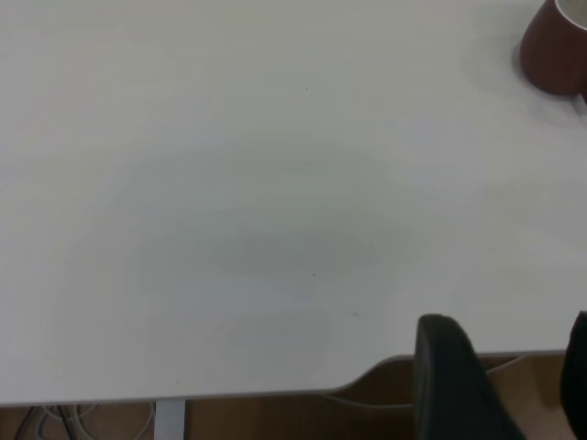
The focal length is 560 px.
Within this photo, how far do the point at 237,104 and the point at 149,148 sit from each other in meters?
0.10

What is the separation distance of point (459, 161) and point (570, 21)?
0.502ft

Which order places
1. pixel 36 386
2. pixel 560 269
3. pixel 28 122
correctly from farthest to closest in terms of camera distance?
pixel 28 122
pixel 560 269
pixel 36 386

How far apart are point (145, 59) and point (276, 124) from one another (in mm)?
157

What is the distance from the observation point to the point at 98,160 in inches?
21.17

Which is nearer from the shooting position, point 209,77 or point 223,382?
point 223,382

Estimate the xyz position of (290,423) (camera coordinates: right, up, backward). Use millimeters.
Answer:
(-20, -430, -1228)

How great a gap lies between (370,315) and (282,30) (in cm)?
32.5

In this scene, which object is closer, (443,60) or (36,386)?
(36,386)

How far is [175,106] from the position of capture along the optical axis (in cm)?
56.6

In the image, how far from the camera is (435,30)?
0.62 m

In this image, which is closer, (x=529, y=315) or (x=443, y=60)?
(x=529, y=315)

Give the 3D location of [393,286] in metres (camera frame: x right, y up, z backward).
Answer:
(0.082, -0.053, -0.496)

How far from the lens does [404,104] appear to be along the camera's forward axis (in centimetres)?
57.7

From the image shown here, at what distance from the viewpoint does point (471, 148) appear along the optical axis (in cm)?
55.8

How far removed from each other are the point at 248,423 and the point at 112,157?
849mm

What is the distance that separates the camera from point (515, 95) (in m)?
0.59

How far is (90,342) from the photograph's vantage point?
46.8cm

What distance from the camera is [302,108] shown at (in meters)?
0.57

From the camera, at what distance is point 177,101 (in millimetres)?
569

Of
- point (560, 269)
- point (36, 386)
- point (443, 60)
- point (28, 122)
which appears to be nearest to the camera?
point (36, 386)

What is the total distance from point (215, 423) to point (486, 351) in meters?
0.88

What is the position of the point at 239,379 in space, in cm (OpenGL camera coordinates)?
(-4.9, -12.5, -46.0)
